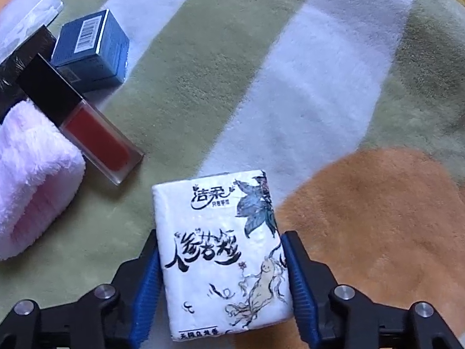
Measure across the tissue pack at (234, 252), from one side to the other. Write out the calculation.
True span ~ 4.6 cm
Edges: (160, 263), (282, 245)
Span in the image = sqrt((282 - 160)**2 + (263 - 245)**2) = 123 px
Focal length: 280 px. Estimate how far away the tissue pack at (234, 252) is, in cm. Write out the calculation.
Distance from the camera = focal length * true span / span in the image = 280 * 4.6 / 123 = 10.5 cm
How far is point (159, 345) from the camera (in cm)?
10.6
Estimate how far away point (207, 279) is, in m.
0.095
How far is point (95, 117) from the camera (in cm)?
13.7
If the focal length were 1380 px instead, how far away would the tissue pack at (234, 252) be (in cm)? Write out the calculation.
Distance from the camera = focal length * true span / span in the image = 1380 * 4.6 / 123 = 51.6 cm
